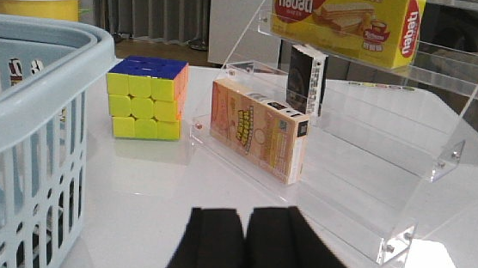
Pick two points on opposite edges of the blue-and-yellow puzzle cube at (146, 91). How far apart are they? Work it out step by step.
Real size ~ 11.6 cm
Opposite edges: (144, 138), (148, 58)
Size in pixels = sqrt((148 - 144)**2 + (138 - 58)**2) = 80 px
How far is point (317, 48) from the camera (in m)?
0.53
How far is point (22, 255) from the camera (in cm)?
27.8
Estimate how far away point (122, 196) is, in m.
0.45
